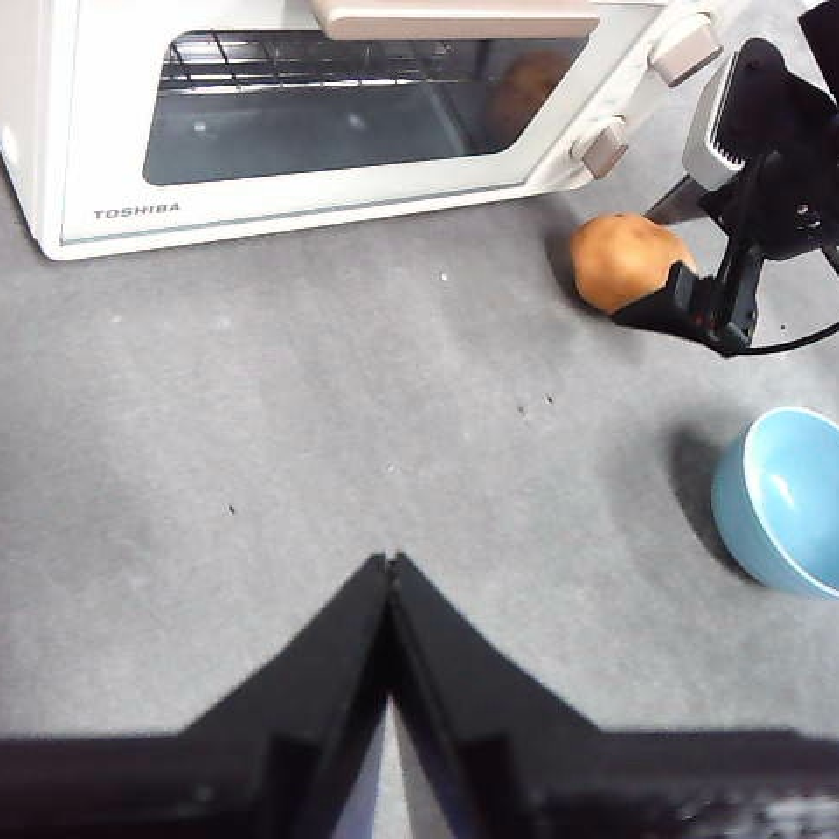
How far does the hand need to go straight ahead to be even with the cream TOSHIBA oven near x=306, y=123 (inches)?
16 in
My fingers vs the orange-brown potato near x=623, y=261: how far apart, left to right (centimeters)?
right by 15 cm
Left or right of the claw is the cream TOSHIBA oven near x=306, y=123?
left
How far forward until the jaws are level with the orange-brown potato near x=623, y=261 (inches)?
16 in
